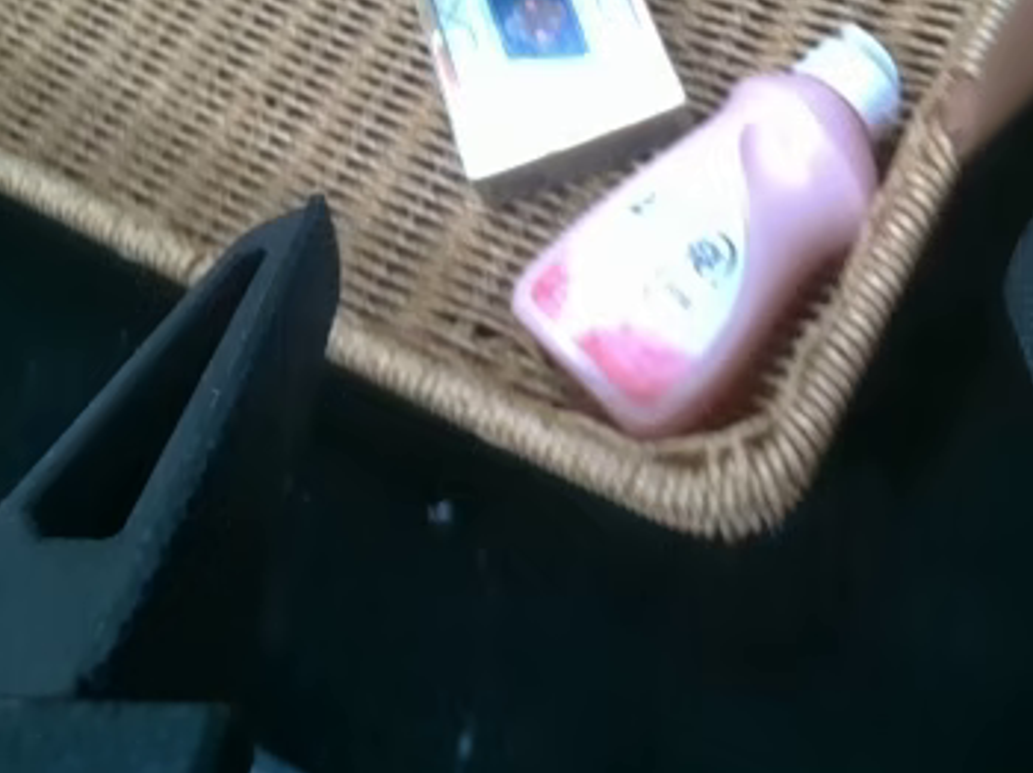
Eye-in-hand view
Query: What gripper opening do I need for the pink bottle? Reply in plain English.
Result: That'd be about 4.4 centimeters.
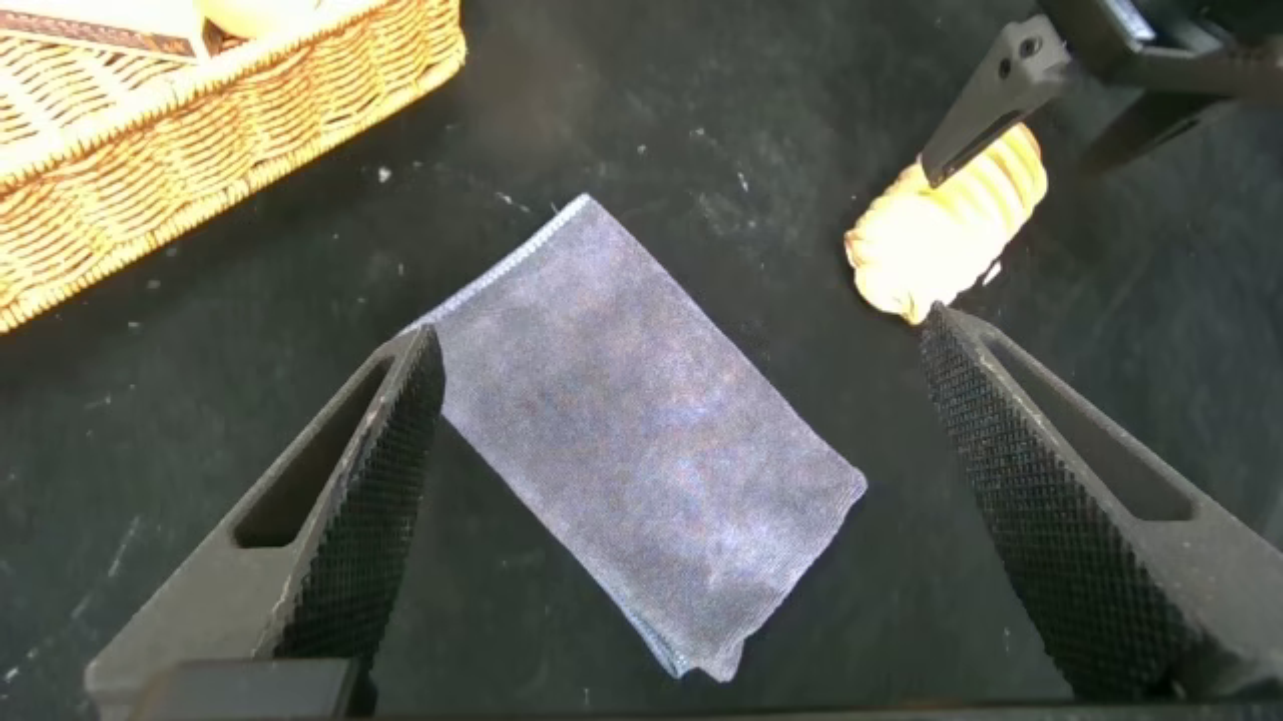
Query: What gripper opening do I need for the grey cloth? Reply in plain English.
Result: That'd be about 11.1 centimeters.
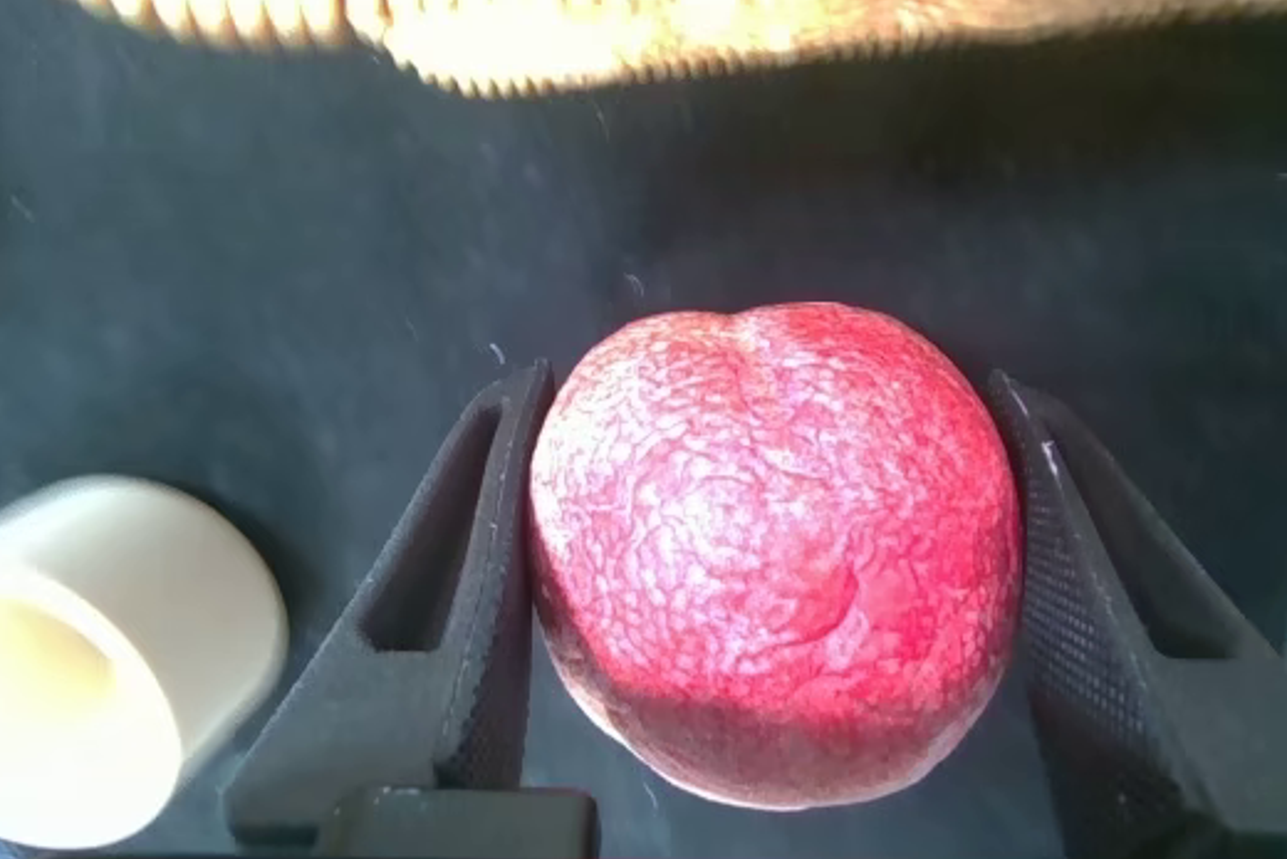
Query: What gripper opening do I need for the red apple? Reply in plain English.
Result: That'd be about 6.0 centimeters.
